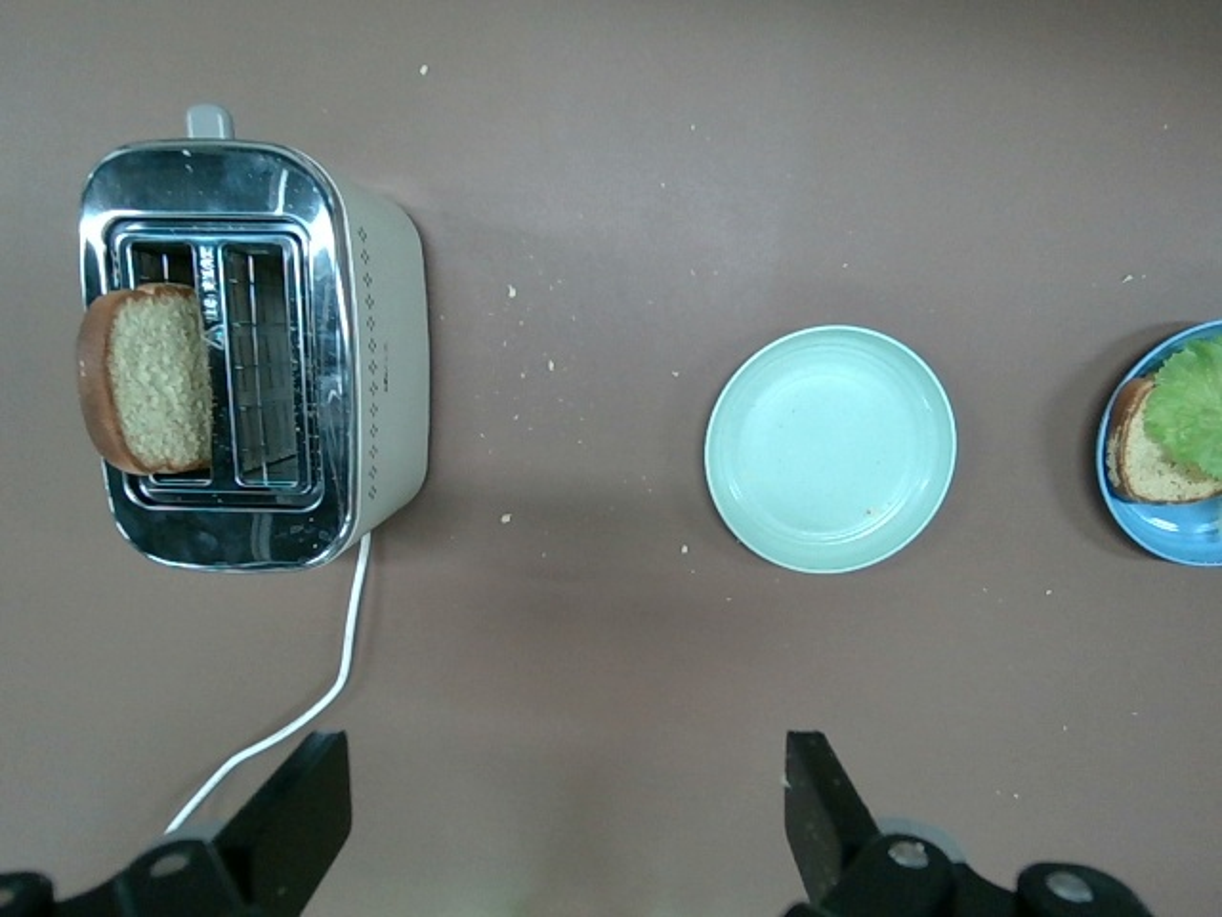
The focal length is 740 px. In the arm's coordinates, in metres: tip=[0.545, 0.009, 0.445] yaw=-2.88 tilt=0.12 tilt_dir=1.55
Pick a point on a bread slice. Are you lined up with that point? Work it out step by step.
Bread slice: pixel (142, 348)
Going straight down, the gripper lands at: (622, 432)
Gap right in the picture ≈ -0.250 m
Gap up in the picture ≈ 0.082 m
Picture right, in the arm's axes = (cos(yaw), sin(yaw)) = (cos(-2.88), sin(-2.88)) = (-0.966, -0.259)
Picture up, in the arm's axes = (-sin(yaw), cos(yaw)) = (0.259, -0.966)
Move = gap right × picture right + gap up × picture up = -0.250 × (-0.966, -0.259) + 0.082 × (0.259, -0.966) = (0.263, -0.014) m
Target = tip + move = (0.545, 0.009) + (0.263, -0.014) = (0.808, -0.005) m
Distance to move = √(0.263² + (-0.014)²) = 0.263 m
Lined up (within 0.02 m)? 0.263 ≥ 0.02, so no
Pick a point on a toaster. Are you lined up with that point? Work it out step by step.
Toaster: pixel (302, 266)
Going straight down, the gripper lands at: (622, 432)
Gap right in the picture ≈ -0.170 m
Gap up in the picture ≈ 0.123 m
Picture right, in the arm's axes = (cos(yaw), sin(yaw)) = (cos(-2.88), sin(-2.88)) = (-0.966, -0.259)
Picture up, in the arm's axes = (-sin(yaw), cos(yaw)) = (0.259, -0.966)
Move = gap right × picture right + gap up × picture up = -0.170 × (-0.966, -0.259) + 0.123 × (0.259, -0.966) = (0.196, -0.075) m
Target = tip + move = (0.545, 0.009) + (0.196, -0.075) = (0.741, -0.066) m
Distance to move = √(0.196² + (-0.075)²) = 0.210 m
Lined up (within 0.02 m)? 0.210 ≥ 0.02, so no
